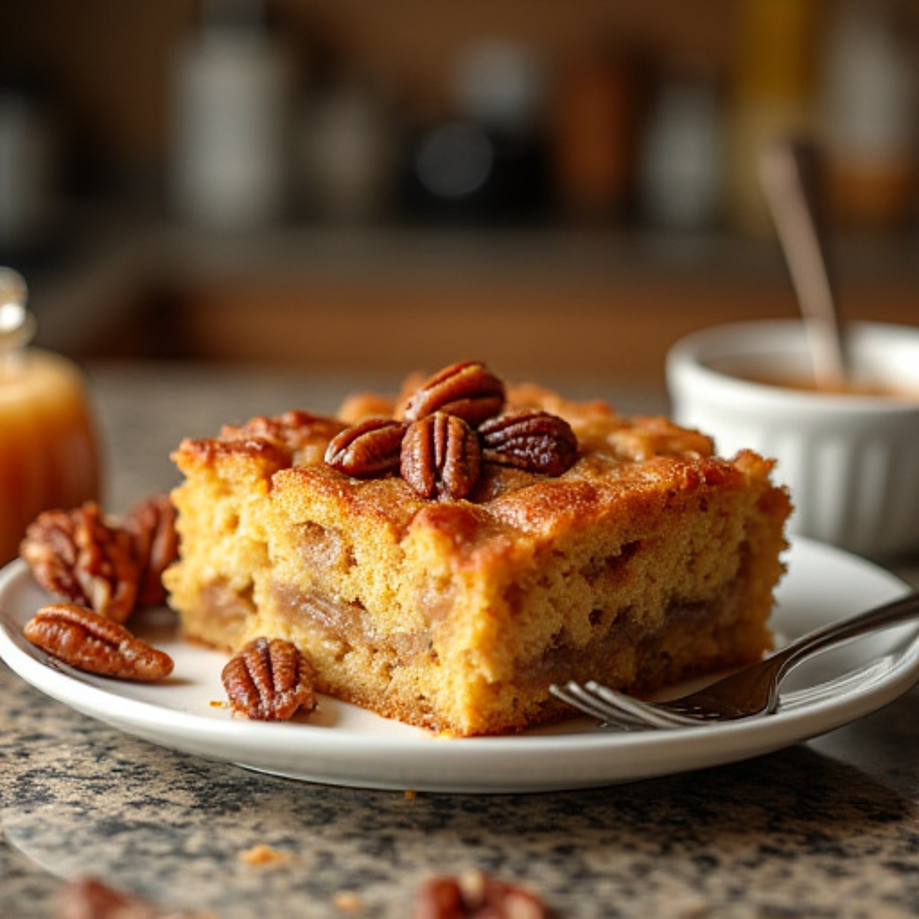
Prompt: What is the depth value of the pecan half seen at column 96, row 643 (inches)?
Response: 16.5 inches.

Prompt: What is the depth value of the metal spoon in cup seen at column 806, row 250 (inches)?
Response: 22.5 inches.

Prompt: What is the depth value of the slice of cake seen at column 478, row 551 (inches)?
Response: 15.5 inches.

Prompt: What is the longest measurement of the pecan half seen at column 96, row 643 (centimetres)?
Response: 2.8 centimetres.

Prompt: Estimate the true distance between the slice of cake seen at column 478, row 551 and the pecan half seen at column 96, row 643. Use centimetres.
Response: 7.7 centimetres.

